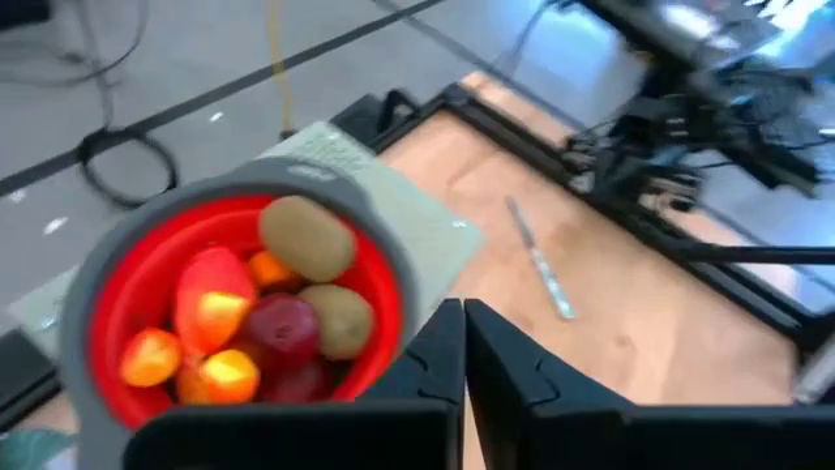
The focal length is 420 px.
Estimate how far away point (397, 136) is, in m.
0.730
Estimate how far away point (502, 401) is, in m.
0.070
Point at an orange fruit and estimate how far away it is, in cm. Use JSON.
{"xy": [230, 374], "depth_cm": 22.9}
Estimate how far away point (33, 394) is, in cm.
38.1
